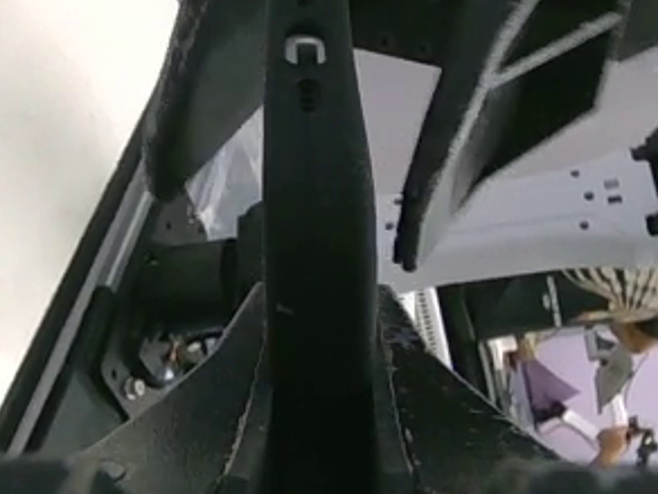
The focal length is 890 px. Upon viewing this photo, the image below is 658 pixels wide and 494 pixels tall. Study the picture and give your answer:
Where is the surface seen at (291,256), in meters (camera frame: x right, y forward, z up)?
(-0.004, 0.103, -0.001)

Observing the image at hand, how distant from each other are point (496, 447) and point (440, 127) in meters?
0.090

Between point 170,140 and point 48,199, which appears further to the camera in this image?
point 48,199

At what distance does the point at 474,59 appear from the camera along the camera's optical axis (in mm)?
153

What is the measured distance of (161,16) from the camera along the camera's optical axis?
714 mm

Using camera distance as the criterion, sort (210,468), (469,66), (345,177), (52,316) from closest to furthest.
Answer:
(210,468)
(345,177)
(469,66)
(52,316)

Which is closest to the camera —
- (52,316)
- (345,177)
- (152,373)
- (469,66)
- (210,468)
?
(210,468)

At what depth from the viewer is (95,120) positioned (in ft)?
1.925

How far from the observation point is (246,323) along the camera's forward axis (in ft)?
0.396

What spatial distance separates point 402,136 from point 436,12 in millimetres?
696

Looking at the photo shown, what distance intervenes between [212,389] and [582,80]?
0.129 metres

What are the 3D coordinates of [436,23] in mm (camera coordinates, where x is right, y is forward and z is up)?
(25, 208, 53)

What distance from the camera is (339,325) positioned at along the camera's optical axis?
0.105 metres

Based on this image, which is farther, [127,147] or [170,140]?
[127,147]

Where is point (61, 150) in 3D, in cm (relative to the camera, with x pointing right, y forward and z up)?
(-16.4, 54.1, 6.0)

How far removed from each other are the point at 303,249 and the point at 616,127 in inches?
31.50

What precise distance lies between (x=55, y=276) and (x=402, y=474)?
47.3 cm

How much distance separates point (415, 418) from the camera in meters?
0.089

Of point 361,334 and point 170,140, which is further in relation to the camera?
point 170,140

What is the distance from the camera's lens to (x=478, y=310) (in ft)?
7.055

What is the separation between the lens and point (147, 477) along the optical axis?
0.074 m

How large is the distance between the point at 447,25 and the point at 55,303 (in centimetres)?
36.9

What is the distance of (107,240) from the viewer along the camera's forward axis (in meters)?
0.578
